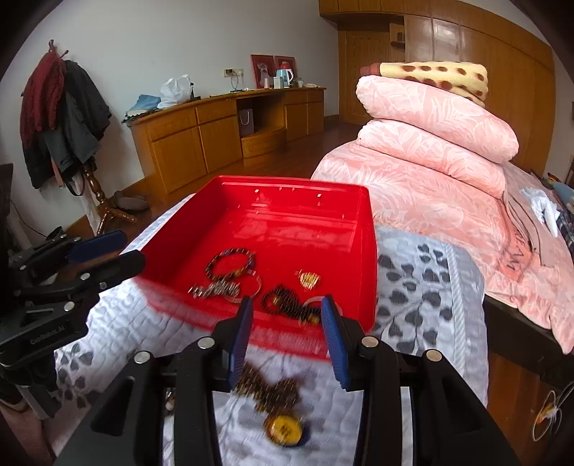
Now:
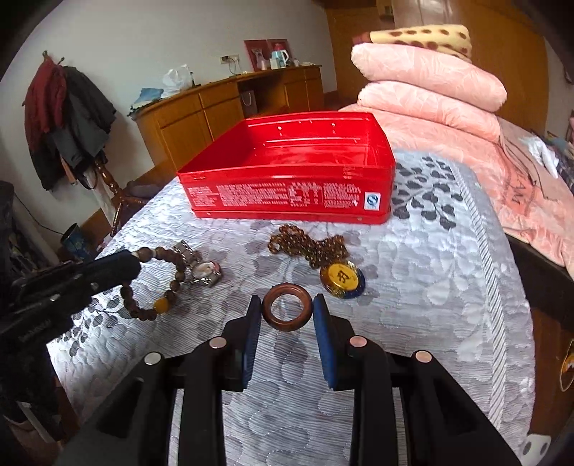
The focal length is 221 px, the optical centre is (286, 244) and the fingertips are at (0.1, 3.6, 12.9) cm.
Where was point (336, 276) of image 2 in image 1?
[279, 429]
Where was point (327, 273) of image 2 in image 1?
[271, 425]
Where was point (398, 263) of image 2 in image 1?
[350, 417]
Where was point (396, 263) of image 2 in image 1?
[348, 417]
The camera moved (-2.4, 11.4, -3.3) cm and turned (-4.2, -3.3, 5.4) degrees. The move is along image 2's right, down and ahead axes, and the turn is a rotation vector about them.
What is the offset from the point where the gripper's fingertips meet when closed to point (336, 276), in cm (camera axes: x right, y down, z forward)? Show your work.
In image 1: (279, 429)
Lens distortion: too large to triangulate
Estimated depth ≈ 17.5 cm
Right of the camera = (x − centre x) × depth / focal length = (336 − 286) × 17.5 / 221 = 4.0 cm
Down from the camera = (y − centre y) × depth / focal length = (276 − 244) × 17.5 / 221 = 2.5 cm
Offset = (right, down, depth) − fingertips = (4.0, 2.5, 17.5) − (0.1, 3.6, 12.9) = (3.9, -1.1, 4.6) cm
Between the fingers? no
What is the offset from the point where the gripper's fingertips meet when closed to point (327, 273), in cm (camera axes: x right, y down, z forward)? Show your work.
In image 1: (271, 425)
Lens distortion: too large to triangulate
Estimated depth ≈ 17.8 cm
Right of the camera = (x − centre x) × depth / focal length = (327 − 286) × 17.8 / 221 = 3.3 cm
Down from the camera = (y − centre y) × depth / focal length = (273 − 244) × 17.8 / 221 = 2.3 cm
Offset = (right, down, depth) − fingertips = (3.3, 2.3, 17.8) − (0.1, 3.6, 12.9) = (3.2, -1.3, 4.9) cm
Between the fingers? no
